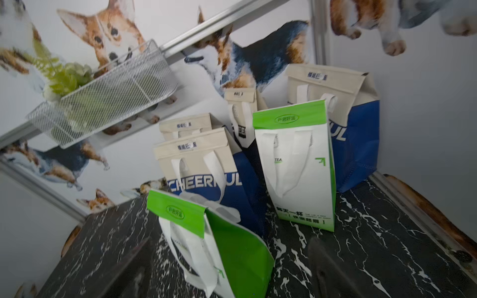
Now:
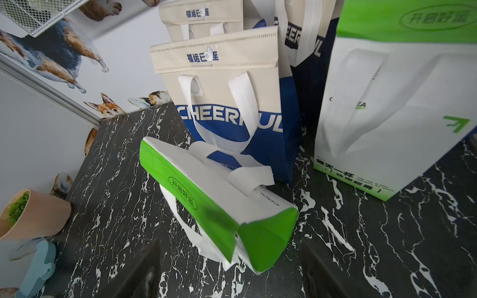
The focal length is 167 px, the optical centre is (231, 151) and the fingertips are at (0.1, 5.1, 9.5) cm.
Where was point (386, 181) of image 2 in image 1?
[320, 211]
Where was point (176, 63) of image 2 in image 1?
[170, 151]
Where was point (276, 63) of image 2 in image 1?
[227, 143]
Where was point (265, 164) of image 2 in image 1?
[232, 207]
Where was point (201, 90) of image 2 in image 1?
[186, 166]
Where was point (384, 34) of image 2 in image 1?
[272, 126]
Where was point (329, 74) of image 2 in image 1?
[258, 146]
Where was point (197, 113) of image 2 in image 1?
[184, 184]
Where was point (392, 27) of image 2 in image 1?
[273, 123]
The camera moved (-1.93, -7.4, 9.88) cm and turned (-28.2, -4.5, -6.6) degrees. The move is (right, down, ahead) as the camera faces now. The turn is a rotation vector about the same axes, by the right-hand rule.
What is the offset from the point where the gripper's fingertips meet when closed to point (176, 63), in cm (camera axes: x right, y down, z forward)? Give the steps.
Same point in image 1: (170, 151)
Lens distortion: small
With the camera's turn undone = (170, 151) rotated by (28.2, 4.5, 6.6) degrees = (183, 55)
Shift in y = 55 - 63 = -8 px, too small to triangulate
Depth by eye ≈ 23.5 cm
Right of the camera ≈ -7.8 cm
Down from the camera ≈ -11.5 cm
From the fingertips = (right, down, depth) - fingertips = (-7.8, -11.5, 23.5) - (0.1, 5.1, 9.5) = (-7.9, -16.6, 14.0) cm
Is that point where the fingertips would close? no
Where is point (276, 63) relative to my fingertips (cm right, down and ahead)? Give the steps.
Same point in image 1: (227, 143)
Lens distortion: small
With the camera's turn undone = (227, 143) rotated by (28.2, 4.5, 6.6) degrees = (247, 51)
Shift in x = 247 - 276 = -29 px
Pixels from centre = 247 - 231 = 16 px
Depth = (focal length × move right - pixels from centre × move ahead) / shift = (167 × (-1.93) - 16 × 9.88) / (-29) = (-322.31 - 158.08) / (-29) = -480.39 / (-29) = 16.6 cm
Right of the camera ≈ 4.5 cm
Down from the camera ≈ -8.2 cm
From the fingertips = (right, down, depth) - fingertips = (4.5, -8.2, 16.6) - (0.1, 5.1, 9.5) = (4.4, -13.3, 7.1) cm
Is that point where the fingertips would close? no
